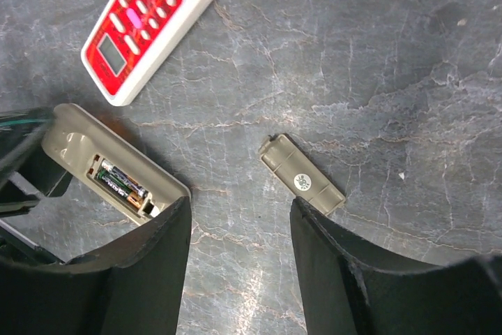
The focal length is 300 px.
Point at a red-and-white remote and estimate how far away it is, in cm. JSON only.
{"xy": [139, 31], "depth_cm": 19.8}
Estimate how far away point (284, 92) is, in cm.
18.1
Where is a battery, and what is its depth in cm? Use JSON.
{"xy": [109, 167], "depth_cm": 23.0}
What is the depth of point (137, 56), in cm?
20.5
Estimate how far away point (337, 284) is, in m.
0.078
